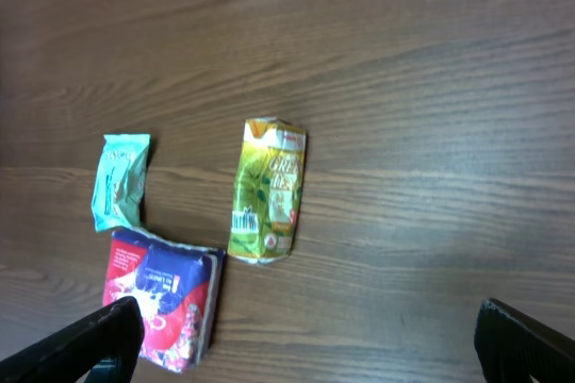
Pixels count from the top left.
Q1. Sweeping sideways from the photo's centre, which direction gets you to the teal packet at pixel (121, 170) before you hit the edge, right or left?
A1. Left.

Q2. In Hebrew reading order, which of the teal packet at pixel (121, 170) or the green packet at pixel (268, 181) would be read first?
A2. The green packet.

